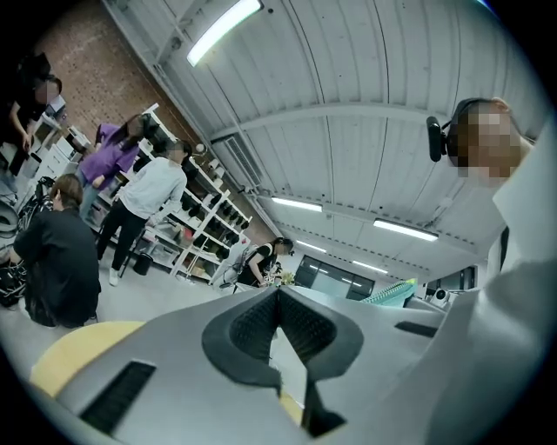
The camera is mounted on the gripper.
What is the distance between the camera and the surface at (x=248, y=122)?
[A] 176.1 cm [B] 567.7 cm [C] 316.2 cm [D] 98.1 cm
A
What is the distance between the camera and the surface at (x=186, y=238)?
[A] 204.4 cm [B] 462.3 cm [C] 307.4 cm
A
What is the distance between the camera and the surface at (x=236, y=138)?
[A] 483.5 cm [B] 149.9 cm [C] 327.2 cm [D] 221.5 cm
D
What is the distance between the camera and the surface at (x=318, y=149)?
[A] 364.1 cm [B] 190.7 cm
B
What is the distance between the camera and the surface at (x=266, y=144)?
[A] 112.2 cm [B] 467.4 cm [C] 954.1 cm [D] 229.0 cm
D
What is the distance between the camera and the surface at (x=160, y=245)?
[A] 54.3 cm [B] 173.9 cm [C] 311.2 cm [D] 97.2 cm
B
